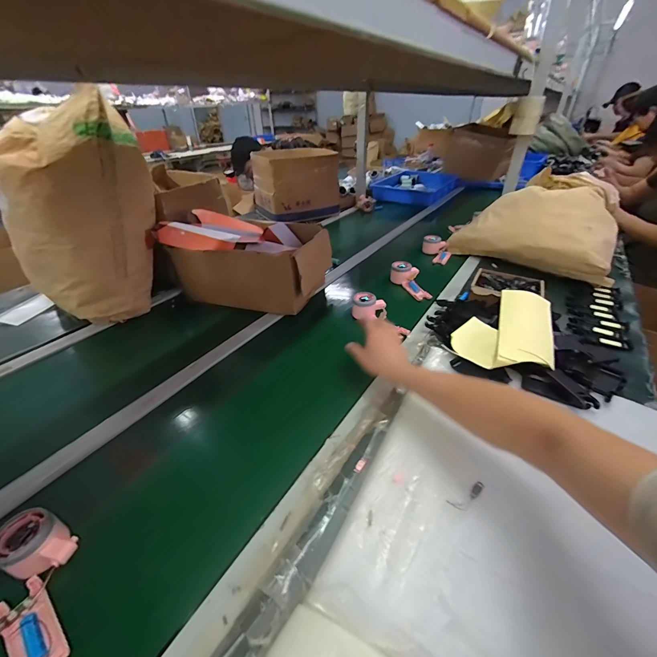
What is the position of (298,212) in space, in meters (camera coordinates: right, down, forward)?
(-0.135, -0.525, 1.415)

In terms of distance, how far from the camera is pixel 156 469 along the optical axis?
55.7cm

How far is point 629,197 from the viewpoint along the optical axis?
4.648 feet

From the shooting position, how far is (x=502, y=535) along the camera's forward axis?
38.3cm

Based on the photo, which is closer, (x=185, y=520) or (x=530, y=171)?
(x=185, y=520)

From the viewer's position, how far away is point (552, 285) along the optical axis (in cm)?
87.6

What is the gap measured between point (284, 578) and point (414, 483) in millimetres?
194

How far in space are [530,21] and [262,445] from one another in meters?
1.637

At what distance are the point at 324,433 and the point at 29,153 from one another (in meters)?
0.854

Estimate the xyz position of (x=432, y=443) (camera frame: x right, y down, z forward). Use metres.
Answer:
(0.156, 0.172, 0.470)

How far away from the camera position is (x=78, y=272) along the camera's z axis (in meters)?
0.706

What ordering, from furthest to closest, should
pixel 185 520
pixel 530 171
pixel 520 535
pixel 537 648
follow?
1. pixel 530 171
2. pixel 185 520
3. pixel 520 535
4. pixel 537 648

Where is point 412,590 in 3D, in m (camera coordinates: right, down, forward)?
(0.091, 0.283, 0.338)

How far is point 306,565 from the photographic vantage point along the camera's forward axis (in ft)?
1.172

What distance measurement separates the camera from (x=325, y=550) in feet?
1.215

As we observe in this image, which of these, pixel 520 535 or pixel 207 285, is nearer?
pixel 520 535

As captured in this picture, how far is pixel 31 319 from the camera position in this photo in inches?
32.35

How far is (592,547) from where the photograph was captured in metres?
0.362

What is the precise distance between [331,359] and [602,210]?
0.887 meters

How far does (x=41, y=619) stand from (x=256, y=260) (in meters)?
0.634

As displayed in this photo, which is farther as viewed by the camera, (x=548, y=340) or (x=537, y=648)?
(x=548, y=340)

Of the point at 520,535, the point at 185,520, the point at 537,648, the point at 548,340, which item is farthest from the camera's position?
the point at 548,340

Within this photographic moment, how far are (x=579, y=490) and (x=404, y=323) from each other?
1.952ft
